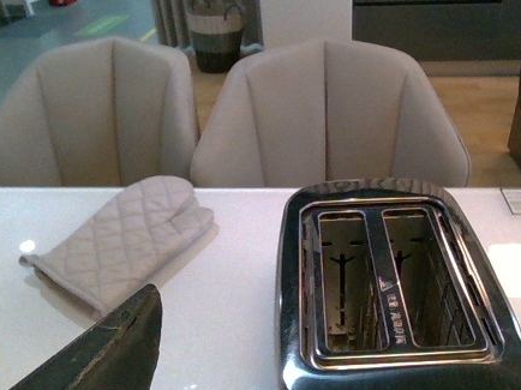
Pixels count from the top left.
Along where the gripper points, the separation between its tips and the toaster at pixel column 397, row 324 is 15 cm.
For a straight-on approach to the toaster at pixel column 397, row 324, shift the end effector 4 cm right and 15 cm down.
